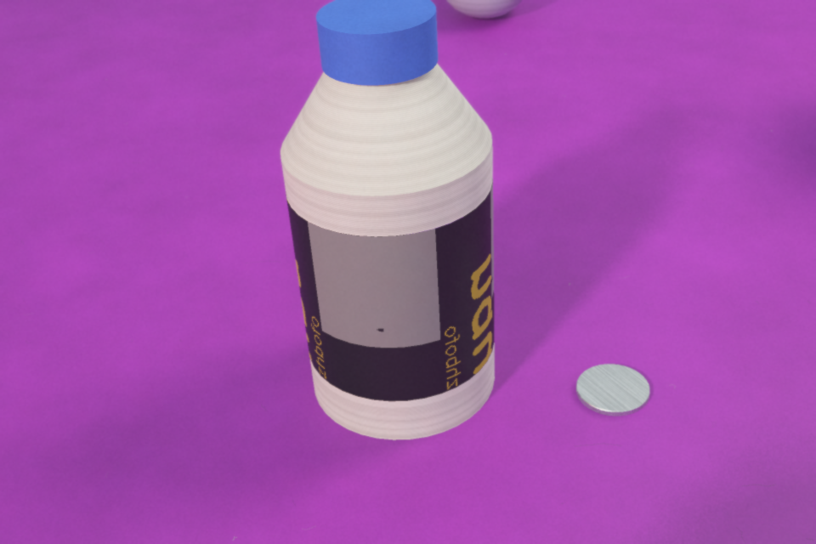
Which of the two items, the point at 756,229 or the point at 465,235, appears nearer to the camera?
the point at 465,235

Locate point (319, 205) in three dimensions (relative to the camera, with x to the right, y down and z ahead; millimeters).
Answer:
(-23, -17, 251)

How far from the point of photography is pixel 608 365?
308mm

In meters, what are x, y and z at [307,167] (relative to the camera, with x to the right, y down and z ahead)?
(-0.026, -0.027, 0.250)

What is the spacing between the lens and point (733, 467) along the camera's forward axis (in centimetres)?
27.3

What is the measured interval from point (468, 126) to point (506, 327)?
96 mm

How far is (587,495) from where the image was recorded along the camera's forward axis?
0.268m

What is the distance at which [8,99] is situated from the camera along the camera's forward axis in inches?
20.16

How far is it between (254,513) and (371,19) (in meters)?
0.135

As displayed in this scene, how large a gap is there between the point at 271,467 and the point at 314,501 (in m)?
0.019

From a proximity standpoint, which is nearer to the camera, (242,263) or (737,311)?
(737,311)

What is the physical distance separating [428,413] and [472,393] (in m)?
0.015

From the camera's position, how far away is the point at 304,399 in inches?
12.05

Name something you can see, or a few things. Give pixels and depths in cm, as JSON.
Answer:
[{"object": "coin", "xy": [613, 389], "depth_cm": 29.9}]

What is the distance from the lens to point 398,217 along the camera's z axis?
9.70 inches

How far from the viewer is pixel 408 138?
0.798 ft

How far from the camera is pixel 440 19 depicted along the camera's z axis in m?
0.572

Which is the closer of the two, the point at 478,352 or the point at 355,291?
the point at 355,291
